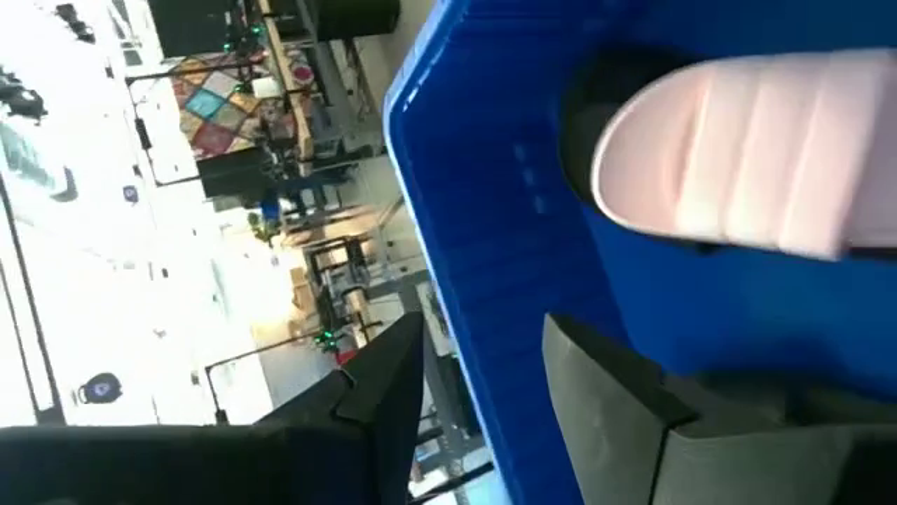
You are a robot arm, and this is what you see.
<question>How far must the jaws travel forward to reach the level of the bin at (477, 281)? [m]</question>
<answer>~0.326 m</answer>
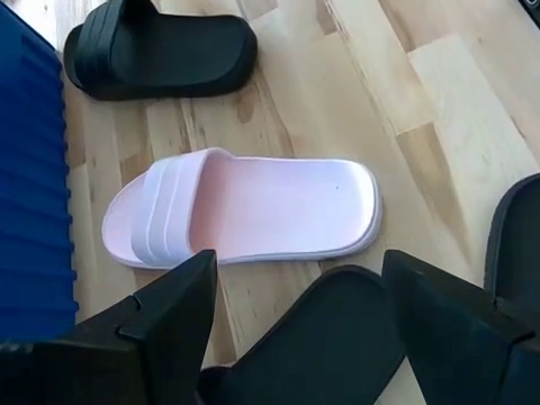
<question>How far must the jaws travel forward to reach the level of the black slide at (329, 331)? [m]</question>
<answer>~0.116 m</answer>
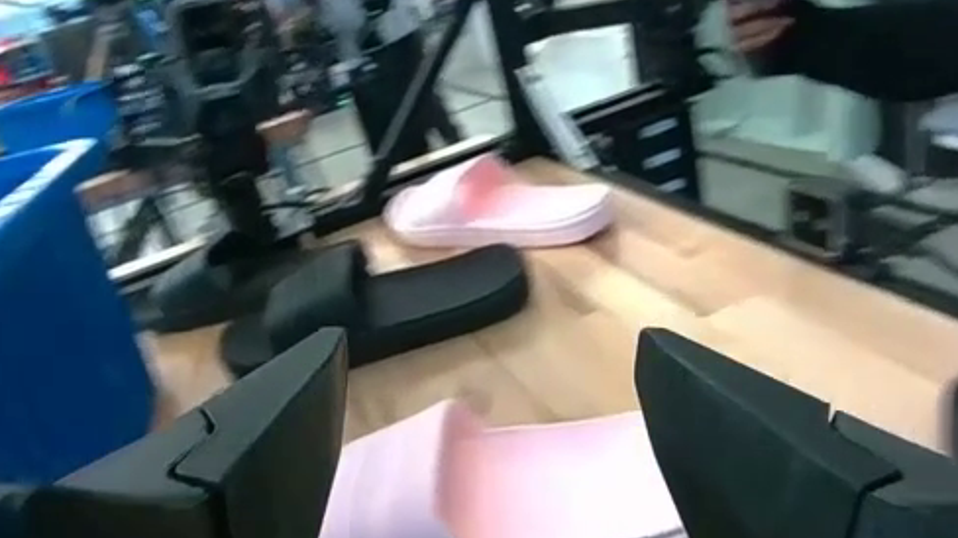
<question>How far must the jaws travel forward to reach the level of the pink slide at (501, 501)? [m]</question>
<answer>~0.134 m</answer>
